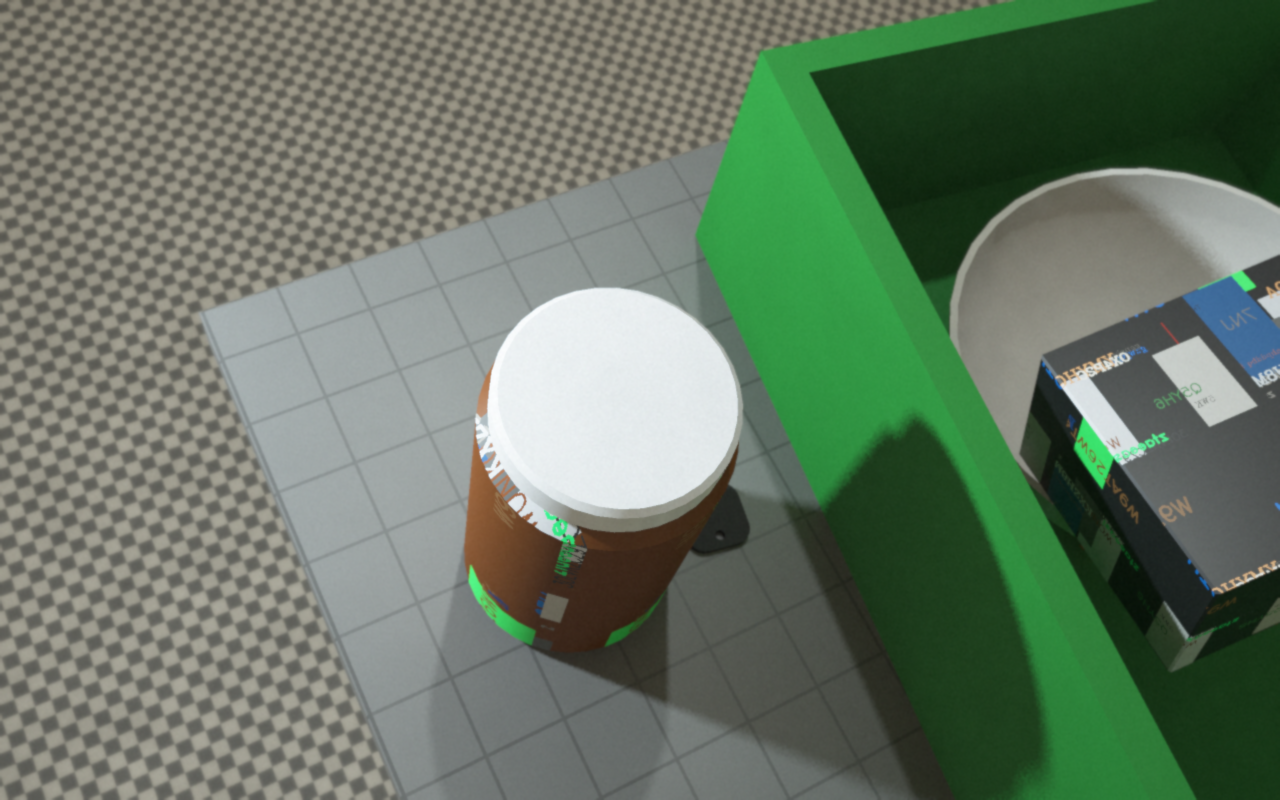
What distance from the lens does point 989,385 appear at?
511mm

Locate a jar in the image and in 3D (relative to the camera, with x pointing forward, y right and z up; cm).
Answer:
(596, 465), at (33.4, -1.2, -1.8)

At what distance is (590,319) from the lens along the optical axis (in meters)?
0.354

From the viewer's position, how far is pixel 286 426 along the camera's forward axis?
0.475 meters

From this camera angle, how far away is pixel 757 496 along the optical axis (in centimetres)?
49.4

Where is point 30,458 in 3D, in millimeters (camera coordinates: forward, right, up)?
(1349, -678, -65)

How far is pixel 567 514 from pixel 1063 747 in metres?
0.173

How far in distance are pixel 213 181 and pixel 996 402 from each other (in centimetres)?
127.3

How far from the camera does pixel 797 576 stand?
48.2 cm

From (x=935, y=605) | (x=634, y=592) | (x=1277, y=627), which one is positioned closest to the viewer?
(x=634, y=592)

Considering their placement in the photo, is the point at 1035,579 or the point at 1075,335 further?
the point at 1075,335

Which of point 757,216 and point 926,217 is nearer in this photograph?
point 757,216

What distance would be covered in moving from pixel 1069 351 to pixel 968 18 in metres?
0.146

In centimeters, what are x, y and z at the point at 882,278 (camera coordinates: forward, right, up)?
(40.4, 8.1, 4.0)

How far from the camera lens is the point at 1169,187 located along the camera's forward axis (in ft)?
1.700

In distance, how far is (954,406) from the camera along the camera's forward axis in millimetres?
386

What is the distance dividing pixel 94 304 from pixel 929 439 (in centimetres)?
128.6

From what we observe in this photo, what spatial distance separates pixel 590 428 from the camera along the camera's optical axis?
1.111ft
